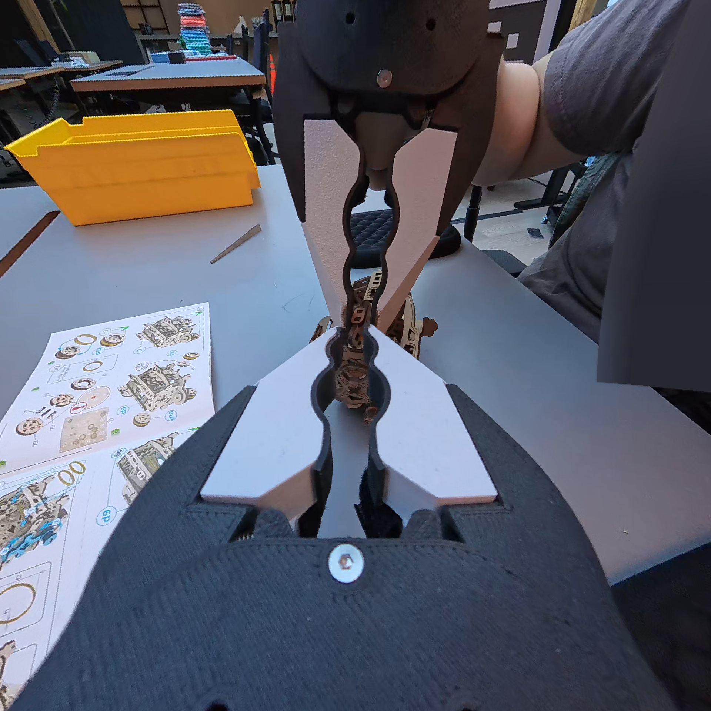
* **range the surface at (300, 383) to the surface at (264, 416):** 0.016 meters
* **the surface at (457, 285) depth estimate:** 0.338 meters
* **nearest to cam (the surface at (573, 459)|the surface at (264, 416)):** the surface at (264, 416)
